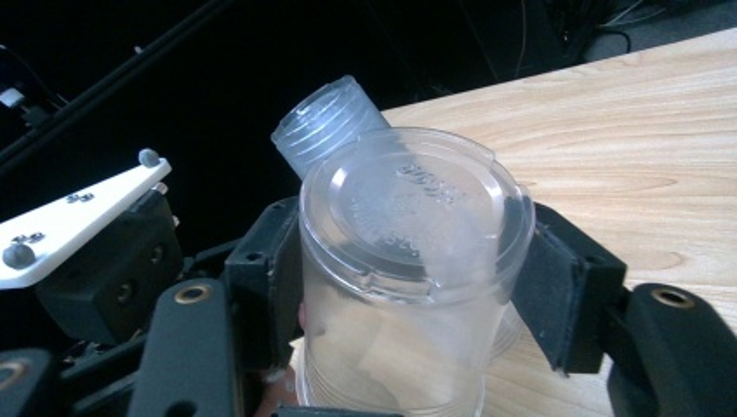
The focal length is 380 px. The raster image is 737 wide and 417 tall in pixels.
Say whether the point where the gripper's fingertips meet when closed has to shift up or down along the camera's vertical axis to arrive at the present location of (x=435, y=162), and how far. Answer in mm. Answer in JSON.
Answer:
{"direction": "up", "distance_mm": 20}

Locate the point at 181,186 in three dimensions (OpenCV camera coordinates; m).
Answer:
(-0.521, -0.059, 1.055)

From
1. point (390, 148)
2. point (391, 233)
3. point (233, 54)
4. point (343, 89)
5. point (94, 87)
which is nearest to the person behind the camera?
point (391, 233)

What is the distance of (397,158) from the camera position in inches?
4.47

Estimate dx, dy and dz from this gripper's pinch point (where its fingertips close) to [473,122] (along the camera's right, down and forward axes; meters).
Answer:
(0.123, -0.113, 0.359)

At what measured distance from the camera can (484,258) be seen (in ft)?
0.285

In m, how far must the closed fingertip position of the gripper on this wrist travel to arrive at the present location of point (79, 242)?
0.109

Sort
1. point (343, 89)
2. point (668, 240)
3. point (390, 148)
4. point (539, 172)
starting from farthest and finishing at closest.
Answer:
point (539, 172)
point (668, 240)
point (343, 89)
point (390, 148)

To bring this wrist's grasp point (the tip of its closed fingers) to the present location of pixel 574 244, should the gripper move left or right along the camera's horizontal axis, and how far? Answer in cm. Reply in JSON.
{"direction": "right", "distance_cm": 3.6}

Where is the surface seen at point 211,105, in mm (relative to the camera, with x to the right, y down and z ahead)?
(-442, -291, 1064)

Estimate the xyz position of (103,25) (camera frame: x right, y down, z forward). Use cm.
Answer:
(-66.3, -45.9, 94.0)

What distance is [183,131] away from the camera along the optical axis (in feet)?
3.366

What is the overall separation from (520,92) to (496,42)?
1095 millimetres

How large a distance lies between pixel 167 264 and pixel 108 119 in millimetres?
932

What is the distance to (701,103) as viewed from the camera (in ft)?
0.932

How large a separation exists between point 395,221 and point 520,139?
0.338 meters

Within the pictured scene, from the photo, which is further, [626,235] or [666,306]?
[626,235]

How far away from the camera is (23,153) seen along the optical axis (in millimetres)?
823

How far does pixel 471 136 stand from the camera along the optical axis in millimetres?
451

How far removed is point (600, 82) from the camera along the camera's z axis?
376 mm

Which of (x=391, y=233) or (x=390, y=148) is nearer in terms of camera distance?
(x=391, y=233)

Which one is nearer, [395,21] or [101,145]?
[101,145]

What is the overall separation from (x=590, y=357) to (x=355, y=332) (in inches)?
2.05

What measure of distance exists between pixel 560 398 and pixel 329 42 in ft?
4.388

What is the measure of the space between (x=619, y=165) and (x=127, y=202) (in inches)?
12.63

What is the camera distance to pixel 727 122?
25.9 centimetres

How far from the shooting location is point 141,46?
99.0cm
